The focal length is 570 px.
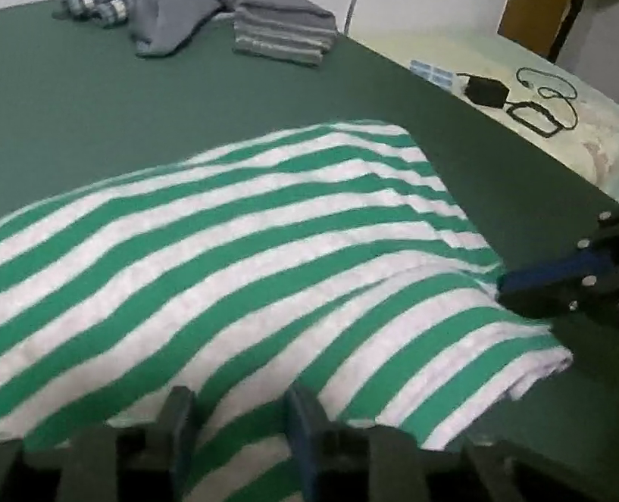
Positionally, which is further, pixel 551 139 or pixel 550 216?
pixel 551 139

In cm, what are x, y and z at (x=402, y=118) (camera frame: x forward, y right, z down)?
(48.3, 8.4, -11.6)

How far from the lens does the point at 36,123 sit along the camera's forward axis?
0.36 metres

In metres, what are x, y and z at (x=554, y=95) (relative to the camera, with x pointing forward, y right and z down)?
(1.043, 0.505, -0.316)

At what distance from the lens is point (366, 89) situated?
513 millimetres

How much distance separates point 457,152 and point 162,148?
0.786 ft

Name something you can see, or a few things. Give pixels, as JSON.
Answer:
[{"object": "folded striped shirt", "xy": [200, 277]}]

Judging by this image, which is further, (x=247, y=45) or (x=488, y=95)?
(x=488, y=95)

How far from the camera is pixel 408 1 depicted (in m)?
1.06

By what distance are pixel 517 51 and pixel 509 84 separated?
0.921 ft

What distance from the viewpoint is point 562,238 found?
0.40 meters

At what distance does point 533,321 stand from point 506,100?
0.75 metres

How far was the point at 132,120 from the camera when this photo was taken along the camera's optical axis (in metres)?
0.39

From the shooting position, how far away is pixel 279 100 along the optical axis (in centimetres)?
45.8

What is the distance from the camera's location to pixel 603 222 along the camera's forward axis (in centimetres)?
26.1

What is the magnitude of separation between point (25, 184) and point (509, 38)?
1413 millimetres

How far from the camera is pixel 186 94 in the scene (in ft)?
1.43

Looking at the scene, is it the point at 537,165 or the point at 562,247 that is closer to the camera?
the point at 562,247
